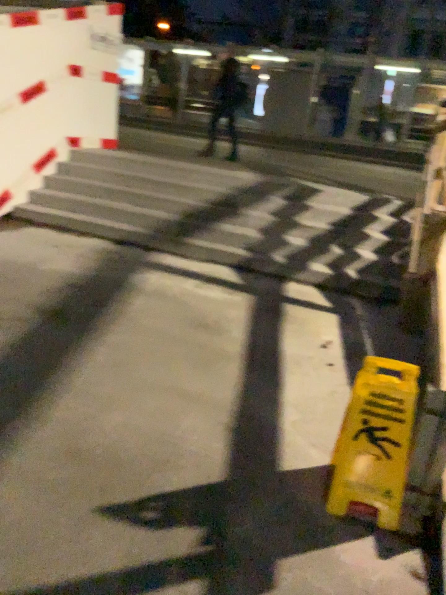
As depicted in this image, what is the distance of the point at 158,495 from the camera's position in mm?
1964

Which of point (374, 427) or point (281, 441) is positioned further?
point (281, 441)

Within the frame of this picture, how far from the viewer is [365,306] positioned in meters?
4.61

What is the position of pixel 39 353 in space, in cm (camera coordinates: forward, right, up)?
(296, -108, -37)

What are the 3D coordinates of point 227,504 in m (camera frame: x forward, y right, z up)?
(1.97, 0.02, -0.84)

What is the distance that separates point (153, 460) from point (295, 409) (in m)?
0.92

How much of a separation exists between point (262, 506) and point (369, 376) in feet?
2.21

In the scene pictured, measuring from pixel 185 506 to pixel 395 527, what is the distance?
2.70ft

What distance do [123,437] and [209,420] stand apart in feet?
1.49

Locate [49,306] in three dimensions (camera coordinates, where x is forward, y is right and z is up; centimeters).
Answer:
(369, -128, -12)

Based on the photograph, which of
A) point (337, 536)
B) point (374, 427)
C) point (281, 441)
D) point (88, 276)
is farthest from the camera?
point (88, 276)

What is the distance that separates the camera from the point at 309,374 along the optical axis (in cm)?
318

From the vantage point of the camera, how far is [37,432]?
2252 millimetres

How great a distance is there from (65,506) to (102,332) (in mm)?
1623

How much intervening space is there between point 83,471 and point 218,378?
110 centimetres

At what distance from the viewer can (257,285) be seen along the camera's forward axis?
194 inches

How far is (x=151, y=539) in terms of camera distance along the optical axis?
69.4 inches

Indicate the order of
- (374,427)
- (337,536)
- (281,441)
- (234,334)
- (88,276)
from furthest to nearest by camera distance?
1. (88,276)
2. (234,334)
3. (281,441)
4. (374,427)
5. (337,536)

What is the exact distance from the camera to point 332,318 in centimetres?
423

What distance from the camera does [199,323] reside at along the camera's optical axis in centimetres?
379

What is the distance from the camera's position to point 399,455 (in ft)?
6.52

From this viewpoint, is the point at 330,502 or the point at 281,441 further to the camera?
the point at 281,441
